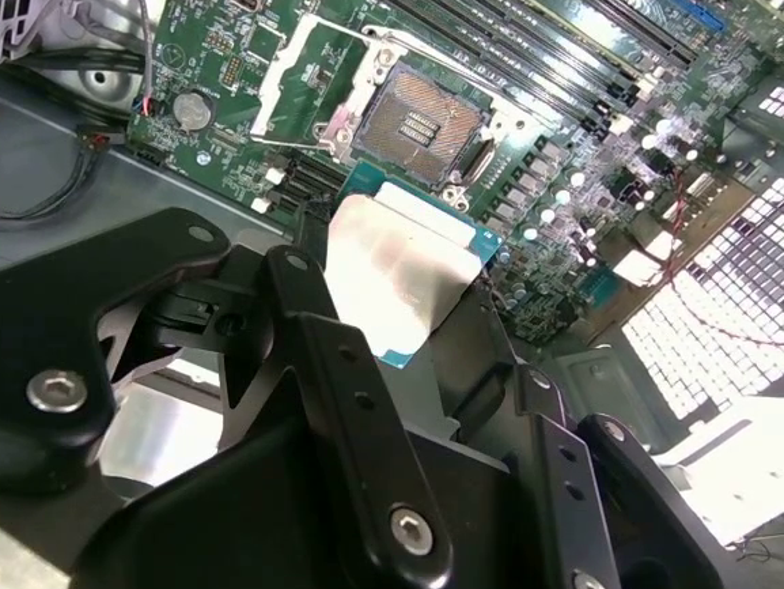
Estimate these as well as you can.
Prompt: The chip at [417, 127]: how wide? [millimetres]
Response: 56

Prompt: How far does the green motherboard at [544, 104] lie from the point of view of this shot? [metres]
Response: 0.285

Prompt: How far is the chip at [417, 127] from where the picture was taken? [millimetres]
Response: 293

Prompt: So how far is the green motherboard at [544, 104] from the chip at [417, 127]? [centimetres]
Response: 6.8

